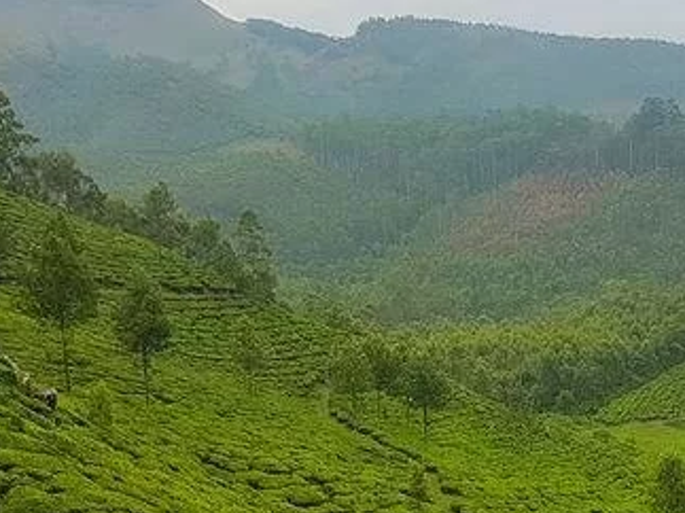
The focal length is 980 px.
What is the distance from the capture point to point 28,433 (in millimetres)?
38418

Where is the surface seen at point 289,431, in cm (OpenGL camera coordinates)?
(-344, -1158, -6435)

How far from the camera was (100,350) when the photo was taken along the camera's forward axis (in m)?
70.4

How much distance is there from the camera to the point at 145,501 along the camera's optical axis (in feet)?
120

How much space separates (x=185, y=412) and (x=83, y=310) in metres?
8.58

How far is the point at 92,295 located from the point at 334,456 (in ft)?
55.9

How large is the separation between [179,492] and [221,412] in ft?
78.7

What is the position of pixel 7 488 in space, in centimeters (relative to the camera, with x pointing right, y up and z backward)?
(-1076, -763, -3273)

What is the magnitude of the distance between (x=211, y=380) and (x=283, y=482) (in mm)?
20303

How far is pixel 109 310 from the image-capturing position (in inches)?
3169

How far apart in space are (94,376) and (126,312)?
20.3 ft

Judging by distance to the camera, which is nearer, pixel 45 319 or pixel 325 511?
pixel 325 511

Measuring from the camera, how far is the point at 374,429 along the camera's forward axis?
234 feet

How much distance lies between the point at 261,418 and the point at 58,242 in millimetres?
17736

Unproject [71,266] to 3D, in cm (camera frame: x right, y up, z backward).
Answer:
(-1469, -79, -5679)

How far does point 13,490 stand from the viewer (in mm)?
32467

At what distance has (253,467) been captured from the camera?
5431cm

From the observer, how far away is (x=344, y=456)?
61815 mm

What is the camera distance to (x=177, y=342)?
3146 inches
